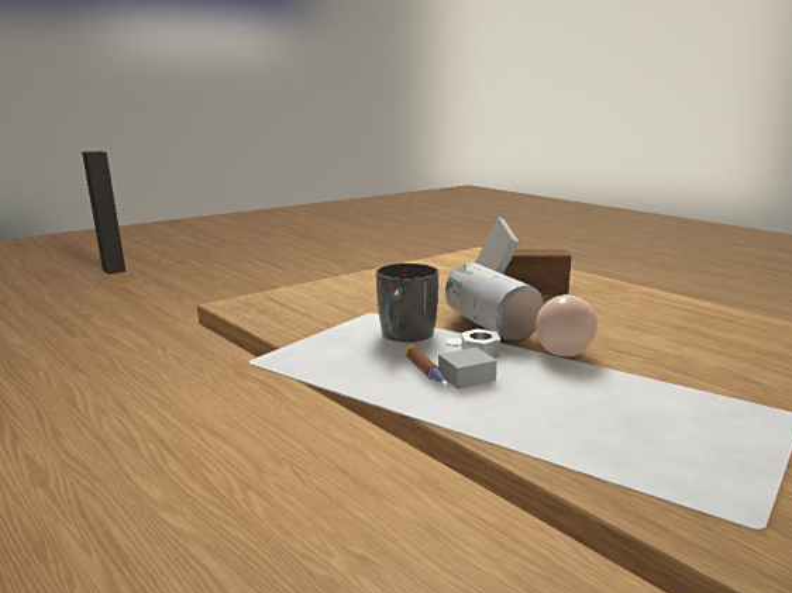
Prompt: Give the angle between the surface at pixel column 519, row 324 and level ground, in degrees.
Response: about 90 degrees

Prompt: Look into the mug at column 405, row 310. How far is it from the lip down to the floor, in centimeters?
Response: about 7.2 cm

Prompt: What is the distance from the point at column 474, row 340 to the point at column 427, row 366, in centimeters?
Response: about 7.3 cm

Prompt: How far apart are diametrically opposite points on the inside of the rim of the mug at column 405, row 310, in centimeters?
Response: about 6.8 cm

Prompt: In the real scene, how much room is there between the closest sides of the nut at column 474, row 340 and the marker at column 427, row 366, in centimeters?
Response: about 4.5 cm

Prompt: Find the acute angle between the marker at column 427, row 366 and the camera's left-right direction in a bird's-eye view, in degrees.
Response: about 70 degrees

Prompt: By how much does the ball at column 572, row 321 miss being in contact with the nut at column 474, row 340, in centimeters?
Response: about 4.0 cm

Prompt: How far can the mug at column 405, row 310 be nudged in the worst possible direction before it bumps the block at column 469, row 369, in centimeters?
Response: about 6.5 cm

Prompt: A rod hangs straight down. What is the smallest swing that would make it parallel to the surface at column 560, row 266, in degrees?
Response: about 0 degrees

